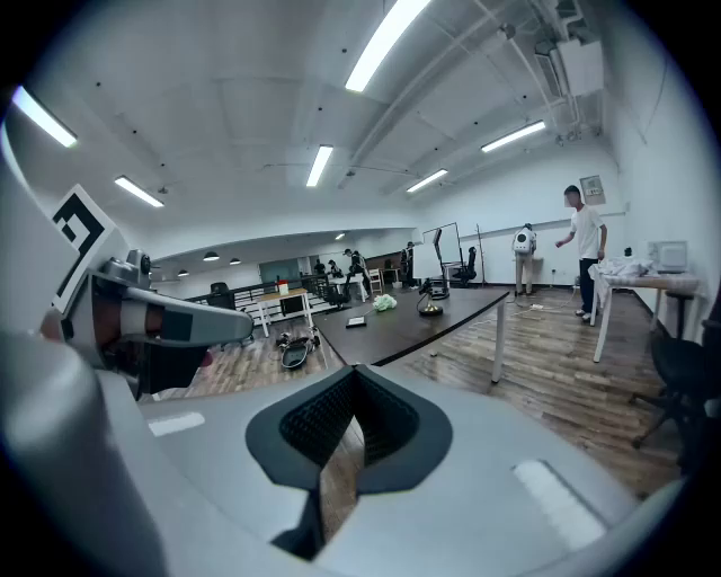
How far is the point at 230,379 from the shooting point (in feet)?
5.144

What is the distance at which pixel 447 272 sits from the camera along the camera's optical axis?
13.914ft

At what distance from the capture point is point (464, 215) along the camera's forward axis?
152.20 inches

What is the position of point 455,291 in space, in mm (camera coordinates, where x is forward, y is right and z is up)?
(1246, 763, -61)

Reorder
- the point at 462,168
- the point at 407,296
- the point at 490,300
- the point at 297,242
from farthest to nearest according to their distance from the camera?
the point at 297,242 → the point at 462,168 → the point at 407,296 → the point at 490,300

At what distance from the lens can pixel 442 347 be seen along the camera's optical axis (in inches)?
68.80

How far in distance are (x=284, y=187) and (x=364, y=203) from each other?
2180 millimetres

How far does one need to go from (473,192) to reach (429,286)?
13.995 feet

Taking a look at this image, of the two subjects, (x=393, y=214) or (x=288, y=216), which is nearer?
(x=288, y=216)

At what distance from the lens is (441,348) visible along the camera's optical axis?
1.727 m

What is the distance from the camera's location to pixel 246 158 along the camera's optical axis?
243.8cm

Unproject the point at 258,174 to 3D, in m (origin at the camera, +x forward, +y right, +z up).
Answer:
(2.975, -2.151, 2.345)

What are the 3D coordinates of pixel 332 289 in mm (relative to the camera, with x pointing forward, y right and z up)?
(4156, -646, -132)

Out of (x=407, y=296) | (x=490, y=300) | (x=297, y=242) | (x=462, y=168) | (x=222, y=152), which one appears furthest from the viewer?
(x=297, y=242)

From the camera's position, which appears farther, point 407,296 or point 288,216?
point 288,216

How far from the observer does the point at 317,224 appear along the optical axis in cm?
417.2

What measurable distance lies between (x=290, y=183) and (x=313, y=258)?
2.181 meters

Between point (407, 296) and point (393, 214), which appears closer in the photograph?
point (407, 296)

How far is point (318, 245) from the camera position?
16.480ft

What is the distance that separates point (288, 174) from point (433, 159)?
3255mm

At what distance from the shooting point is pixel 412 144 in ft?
9.184

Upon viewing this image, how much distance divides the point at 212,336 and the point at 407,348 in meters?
0.583

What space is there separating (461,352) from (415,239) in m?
4.570
